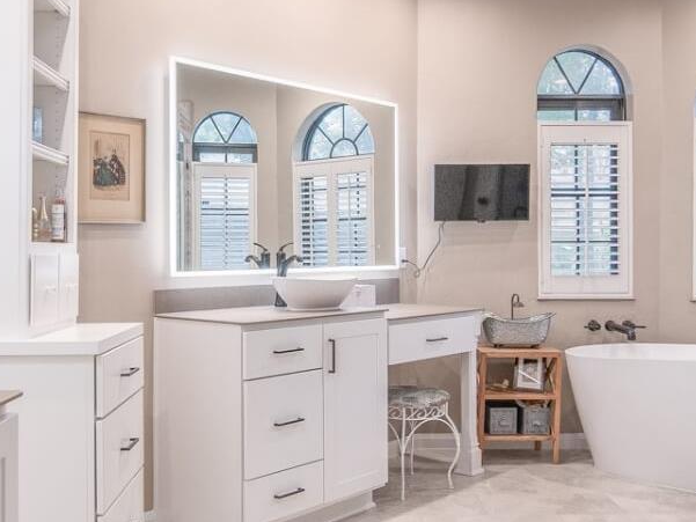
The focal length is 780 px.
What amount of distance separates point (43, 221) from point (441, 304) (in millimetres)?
2535

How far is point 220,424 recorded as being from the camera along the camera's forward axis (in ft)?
9.42

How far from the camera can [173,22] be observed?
3.26 meters

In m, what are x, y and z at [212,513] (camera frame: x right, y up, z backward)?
(-0.51, -0.93, -2.90)

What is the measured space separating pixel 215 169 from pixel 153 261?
0.50 meters

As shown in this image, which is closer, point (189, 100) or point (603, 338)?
point (189, 100)

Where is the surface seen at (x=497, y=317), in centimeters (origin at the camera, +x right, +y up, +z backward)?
(81, -31, -437)

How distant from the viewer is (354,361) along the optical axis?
3289 mm

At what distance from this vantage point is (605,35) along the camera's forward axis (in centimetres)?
468

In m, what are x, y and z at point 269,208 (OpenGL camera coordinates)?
(-0.37, 0.25, -3.59)

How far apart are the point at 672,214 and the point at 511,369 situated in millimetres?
1330

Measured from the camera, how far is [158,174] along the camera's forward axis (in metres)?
3.20

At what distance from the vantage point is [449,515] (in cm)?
339

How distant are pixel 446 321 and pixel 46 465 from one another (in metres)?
2.20

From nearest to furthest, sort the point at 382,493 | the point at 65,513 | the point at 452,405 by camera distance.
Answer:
the point at 65,513 < the point at 382,493 < the point at 452,405

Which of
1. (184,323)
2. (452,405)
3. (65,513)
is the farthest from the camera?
(452,405)

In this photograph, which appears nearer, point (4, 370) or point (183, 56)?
point (4, 370)

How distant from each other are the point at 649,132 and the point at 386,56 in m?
1.64

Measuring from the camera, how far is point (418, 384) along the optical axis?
4327 millimetres

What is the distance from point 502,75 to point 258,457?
2.80m

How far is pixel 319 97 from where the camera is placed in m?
3.89

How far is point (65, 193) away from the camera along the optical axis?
259 cm

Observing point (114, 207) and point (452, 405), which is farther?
point (452, 405)
